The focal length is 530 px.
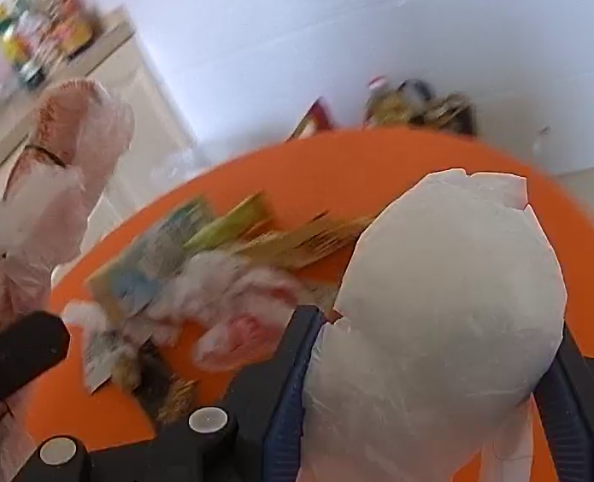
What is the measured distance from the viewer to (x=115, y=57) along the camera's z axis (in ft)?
4.146

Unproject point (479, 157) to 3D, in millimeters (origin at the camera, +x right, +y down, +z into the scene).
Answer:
(148, -67, 407)

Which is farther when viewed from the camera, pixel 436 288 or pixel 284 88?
pixel 284 88

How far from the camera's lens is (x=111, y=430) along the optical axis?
372mm

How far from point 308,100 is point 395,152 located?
0.955 meters

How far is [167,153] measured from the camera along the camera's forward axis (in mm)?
1417

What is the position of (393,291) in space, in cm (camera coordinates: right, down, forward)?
(1.8, 1.0, 9.8)

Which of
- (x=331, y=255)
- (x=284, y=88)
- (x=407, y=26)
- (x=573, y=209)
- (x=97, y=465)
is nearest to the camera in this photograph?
(x=97, y=465)

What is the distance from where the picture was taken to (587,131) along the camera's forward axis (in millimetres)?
1223

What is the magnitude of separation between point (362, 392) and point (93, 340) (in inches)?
15.61

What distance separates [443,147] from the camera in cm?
43.6

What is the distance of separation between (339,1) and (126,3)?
59.5cm

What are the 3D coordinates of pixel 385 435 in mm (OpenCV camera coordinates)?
(15, 38, 96)

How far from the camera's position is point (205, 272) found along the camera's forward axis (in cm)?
35.2

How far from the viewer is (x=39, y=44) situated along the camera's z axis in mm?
1186

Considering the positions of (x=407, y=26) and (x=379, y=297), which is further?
(x=407, y=26)

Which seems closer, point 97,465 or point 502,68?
point 97,465

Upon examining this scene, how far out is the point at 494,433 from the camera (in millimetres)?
99

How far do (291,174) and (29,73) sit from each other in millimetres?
1059

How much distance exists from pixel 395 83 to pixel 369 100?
0.079 meters

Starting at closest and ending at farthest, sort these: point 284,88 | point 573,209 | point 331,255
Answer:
point 573,209
point 331,255
point 284,88

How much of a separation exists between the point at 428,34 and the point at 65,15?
3.103 feet

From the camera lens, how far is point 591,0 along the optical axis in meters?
0.981
